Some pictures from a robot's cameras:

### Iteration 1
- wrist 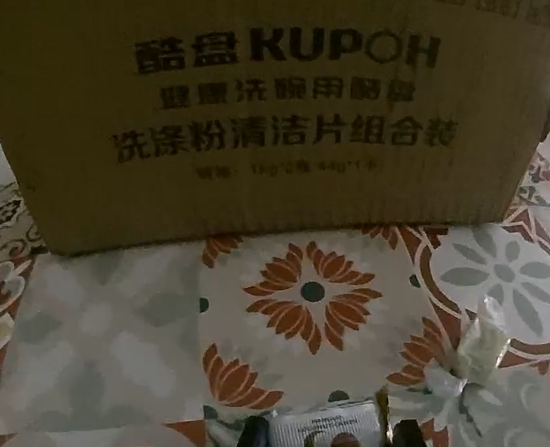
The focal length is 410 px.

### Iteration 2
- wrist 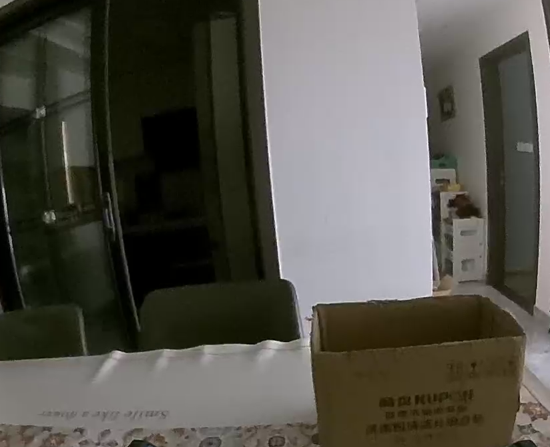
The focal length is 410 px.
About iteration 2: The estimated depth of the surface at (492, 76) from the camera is 3084 millimetres.
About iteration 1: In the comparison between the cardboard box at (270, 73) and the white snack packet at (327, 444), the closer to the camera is the white snack packet.
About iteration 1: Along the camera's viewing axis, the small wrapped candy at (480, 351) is 125 millimetres out.
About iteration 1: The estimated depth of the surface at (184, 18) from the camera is 120 millimetres.
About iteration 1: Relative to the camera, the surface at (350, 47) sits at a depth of 130 millimetres.
